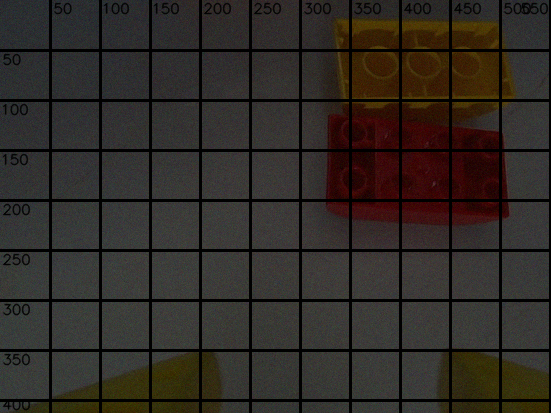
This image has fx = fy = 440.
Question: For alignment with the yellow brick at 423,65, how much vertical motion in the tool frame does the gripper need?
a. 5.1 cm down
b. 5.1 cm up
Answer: b.

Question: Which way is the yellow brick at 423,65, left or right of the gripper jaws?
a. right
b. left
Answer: a.

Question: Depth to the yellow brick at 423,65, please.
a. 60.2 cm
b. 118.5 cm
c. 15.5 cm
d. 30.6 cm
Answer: c.

